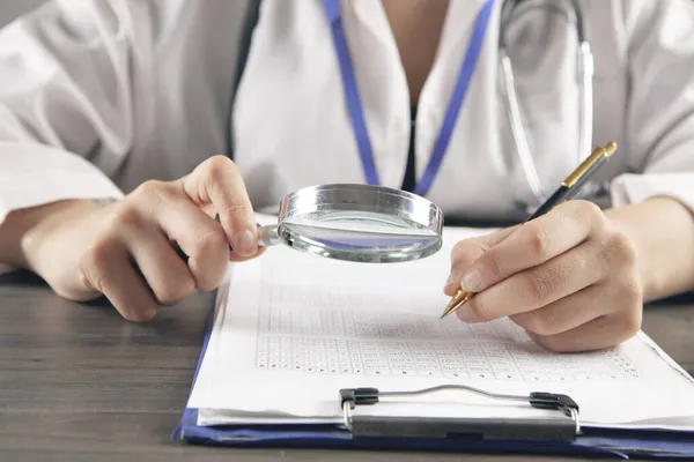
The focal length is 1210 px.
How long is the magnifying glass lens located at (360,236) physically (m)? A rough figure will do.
0.07
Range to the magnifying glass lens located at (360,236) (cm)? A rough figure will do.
54
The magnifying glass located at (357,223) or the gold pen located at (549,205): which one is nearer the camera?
magnifying glass
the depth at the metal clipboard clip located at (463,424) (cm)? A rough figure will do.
51
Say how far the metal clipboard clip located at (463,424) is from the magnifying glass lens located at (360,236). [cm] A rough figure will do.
9
